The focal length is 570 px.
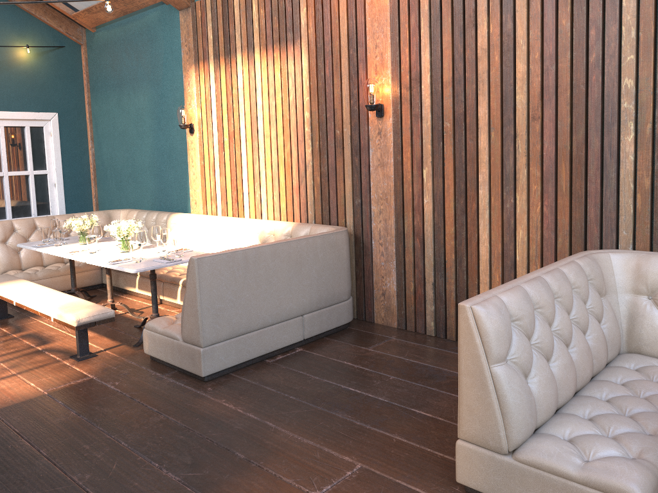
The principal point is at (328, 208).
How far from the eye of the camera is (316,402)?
3.46 m

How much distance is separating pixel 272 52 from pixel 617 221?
11.4 ft

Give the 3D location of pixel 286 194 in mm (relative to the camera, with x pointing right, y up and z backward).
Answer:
(-423, 139, -5634)

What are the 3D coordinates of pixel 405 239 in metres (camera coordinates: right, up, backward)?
(0.63, -0.26, -4.69)

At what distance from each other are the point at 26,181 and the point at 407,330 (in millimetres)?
5941

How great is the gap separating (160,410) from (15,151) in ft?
19.0

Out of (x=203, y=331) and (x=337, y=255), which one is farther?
(x=337, y=255)

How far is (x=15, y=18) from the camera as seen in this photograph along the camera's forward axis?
7.65 metres

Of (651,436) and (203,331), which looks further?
(203,331)

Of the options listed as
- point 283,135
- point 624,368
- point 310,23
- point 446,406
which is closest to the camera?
point 624,368

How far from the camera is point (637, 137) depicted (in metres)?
3.51

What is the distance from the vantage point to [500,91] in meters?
4.02

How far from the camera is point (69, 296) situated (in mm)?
4728

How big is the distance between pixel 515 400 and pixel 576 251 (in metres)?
1.77

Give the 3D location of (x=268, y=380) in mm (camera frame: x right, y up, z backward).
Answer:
(-403, -1159, -3811)

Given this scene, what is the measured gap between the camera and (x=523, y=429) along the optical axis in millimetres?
2313

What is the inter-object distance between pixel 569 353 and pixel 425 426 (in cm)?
88

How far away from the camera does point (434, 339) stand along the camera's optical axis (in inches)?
179

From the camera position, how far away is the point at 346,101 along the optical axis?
4.98 m

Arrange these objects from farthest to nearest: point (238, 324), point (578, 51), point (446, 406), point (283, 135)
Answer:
1. point (283, 135)
2. point (238, 324)
3. point (578, 51)
4. point (446, 406)

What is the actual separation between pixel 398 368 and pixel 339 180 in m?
1.84

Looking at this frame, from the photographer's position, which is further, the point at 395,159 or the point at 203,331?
the point at 395,159

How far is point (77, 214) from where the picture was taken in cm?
716
